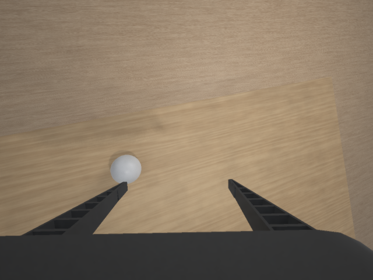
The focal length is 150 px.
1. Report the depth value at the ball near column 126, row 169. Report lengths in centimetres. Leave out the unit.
27.2
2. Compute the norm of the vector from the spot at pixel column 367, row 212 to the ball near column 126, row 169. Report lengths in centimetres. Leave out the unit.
252.9
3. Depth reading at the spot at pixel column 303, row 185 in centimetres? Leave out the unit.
46.4
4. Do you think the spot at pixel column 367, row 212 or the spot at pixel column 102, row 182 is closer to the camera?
spot at pixel column 102, row 182
